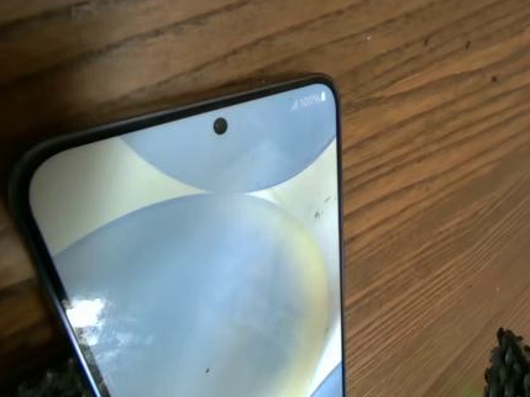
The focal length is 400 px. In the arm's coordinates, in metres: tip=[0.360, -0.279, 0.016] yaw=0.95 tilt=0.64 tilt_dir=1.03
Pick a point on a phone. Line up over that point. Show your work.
Phone: at (176, 202)
Spot straight below the gripper: (258, 314)
Offset right in the image ≈ -0.019 m
Offset up in the image ≈ 0.037 m
Image right, in the arm's axes = (cos(yaw), sin(yaw)) = (cos(0.95), sin(0.95)) = (0.582, 0.813)
Image up, in the arm's axes = (-sin(yaw), cos(yaw)) = (-0.813, 0.582)
Move = offset right × image right + offset up × image up = -0.019 × (0.582, 0.813) + 0.037 × (-0.813, 0.582) = (-0.041, 0.006) m
Goal = tip + move = (0.360, -0.279) + (-0.041, 0.006) = (0.319, -0.273) m
Distance to move = √((-0.041)² + 0.006²) = 0.041 m
Already lined up (within 0.02 m)? 0.041 ≥ 0.02, so no
